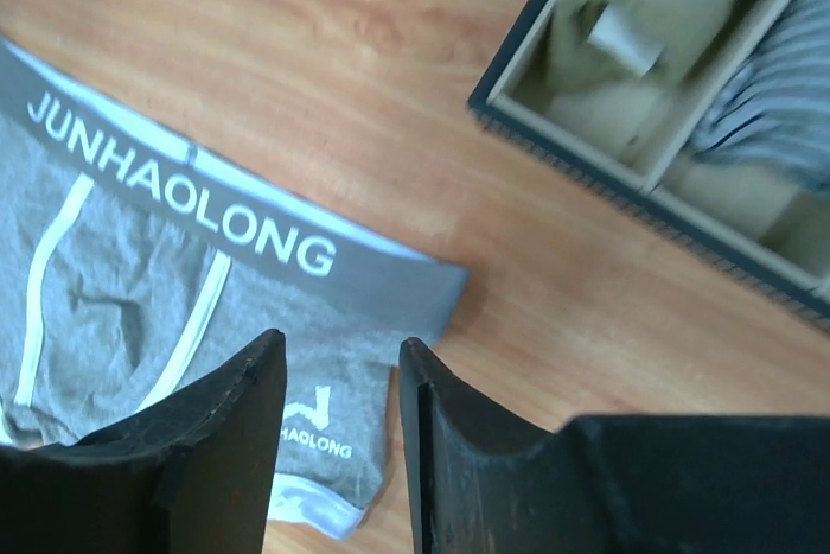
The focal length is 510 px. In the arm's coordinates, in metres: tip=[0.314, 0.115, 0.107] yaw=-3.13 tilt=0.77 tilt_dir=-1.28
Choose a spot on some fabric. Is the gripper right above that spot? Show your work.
Fabric: pixel (786, 118)
Going straight down, the gripper lands at: (400, 295)
Offset right in the picture ≈ 0.119 m
Offset up in the picture ≈ 0.063 m
Picture right, in the arm's axes = (cos(yaw), sin(yaw)) = (cos(-3.13), sin(-3.13)) = (-1.000, -0.012)
Picture up, in the arm's axes = (-sin(yaw), cos(yaw)) = (0.012, -1.000)
Move = offset right · picture right + offset up · picture up = 0.119 · (-1.000, -0.012) + 0.063 · (0.012, -1.000) = (-0.118, -0.064) m
New position = tip + move = (0.314, 0.115) + (-0.118, -0.064) = (0.196, 0.051) m
Distance to move = √((-0.118)² + (-0.064)²) = 0.134 m
Lined up (within 0.02 m)? 0.134 ≥ 0.02, so no
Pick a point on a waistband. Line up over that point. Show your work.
Waistband: pixel (280, 234)
Going straight down, the gripper lands at: (400, 295)
Offset right in the picture ≈ -0.061 m
Offset up in the picture ≈ 0.028 m
Picture right, in the arm's axes = (cos(yaw), sin(yaw)) = (cos(-3.13), sin(-3.13)) = (-1.000, -0.012)
Picture up, in the arm's axes = (-sin(yaw), cos(yaw)) = (0.012, -1.000)
Move = offset right · picture right + offset up · picture up = -0.061 · (-1.000, -0.012) + 0.028 · (0.012, -1.000) = (0.061, -0.027) m
New position = tip + move = (0.314, 0.115) + (0.061, -0.027) = (0.375, 0.088) m
Distance to move = √(0.061² + (-0.027)²) = 0.067 m
Lined up to begin with (within 0.02 m)? 0.067 ≥ 0.02, so no
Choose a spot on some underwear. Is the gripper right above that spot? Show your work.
Underwear: pixel (91, 248)
Going straight down, the gripper lands at: (400, 295)
Offset right in the picture ≈ -0.169 m
Offset up in the picture ≈ 0.020 m
Picture right, in the arm's axes = (cos(yaw), sin(yaw)) = (cos(-3.13), sin(-3.13)) = (-1.000, -0.012)
Picture up, in the arm's axes = (-sin(yaw), cos(yaw)) = (0.012, -1.000)
Move = offset right · picture right + offset up · picture up = -0.169 · (-1.000, -0.012) + 0.020 · (0.012, -1.000) = (0.169, -0.018) m
New position = tip + move = (0.314, 0.115) + (0.169, -0.018) = (0.483, 0.097) m
Distance to move = √(0.169² + (-0.018)²) = 0.170 m
Lined up (within 0.02 m)? 0.170 ≥ 0.02, so no
